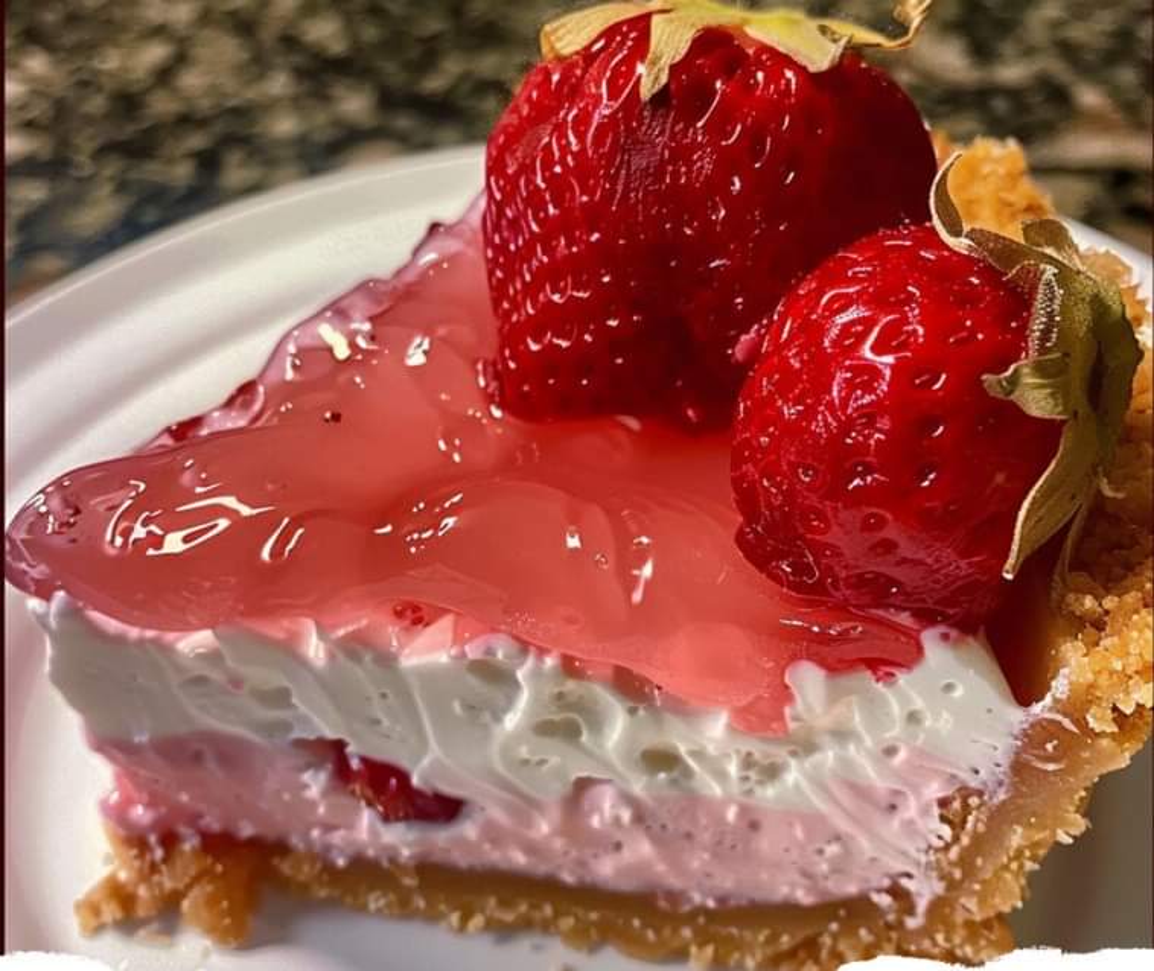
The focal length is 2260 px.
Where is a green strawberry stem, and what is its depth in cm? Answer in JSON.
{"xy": [1055, 367], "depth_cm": 18.5}
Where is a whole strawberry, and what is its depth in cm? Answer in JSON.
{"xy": [927, 416], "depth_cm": 18.7}
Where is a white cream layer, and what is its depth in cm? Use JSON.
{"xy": [573, 735], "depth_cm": 21.7}
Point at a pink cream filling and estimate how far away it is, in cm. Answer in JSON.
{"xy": [532, 831], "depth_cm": 23.1}
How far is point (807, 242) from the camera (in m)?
0.205
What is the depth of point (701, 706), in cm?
20.9
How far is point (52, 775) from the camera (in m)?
0.246
